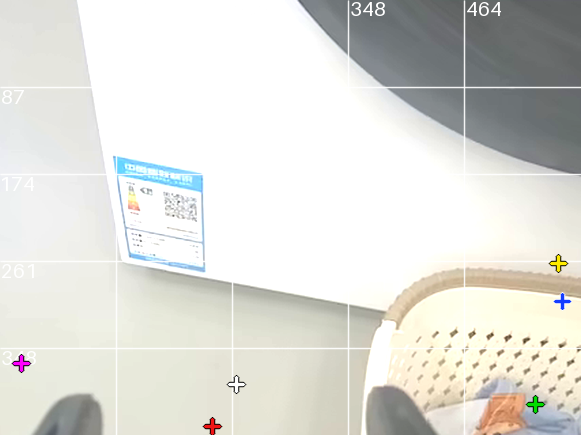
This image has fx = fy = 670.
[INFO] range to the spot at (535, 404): 45.4 centimeters
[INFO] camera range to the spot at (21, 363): 48.5 centimeters
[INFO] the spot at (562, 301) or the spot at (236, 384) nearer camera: the spot at (562, 301)
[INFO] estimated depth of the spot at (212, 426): 46.7 centimeters
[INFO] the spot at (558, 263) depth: 46.6 centimeters
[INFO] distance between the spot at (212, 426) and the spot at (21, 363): 15.3 centimeters
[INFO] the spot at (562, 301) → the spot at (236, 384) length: 23.2 centimeters
